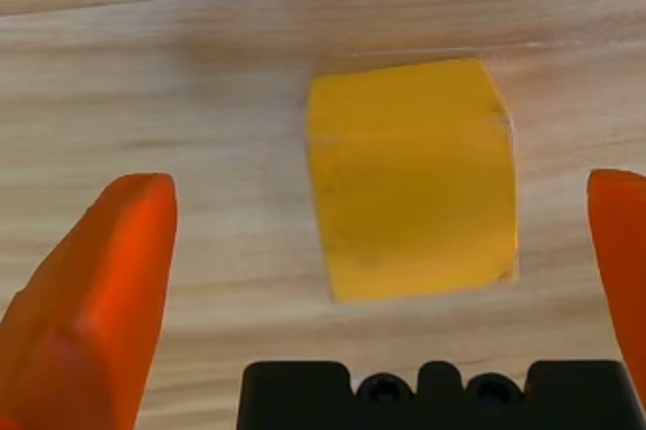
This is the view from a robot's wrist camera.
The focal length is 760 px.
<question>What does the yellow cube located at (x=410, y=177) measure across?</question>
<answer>~1.5 in</answer>
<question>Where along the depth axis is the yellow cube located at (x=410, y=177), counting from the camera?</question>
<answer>~5.8 in</answer>
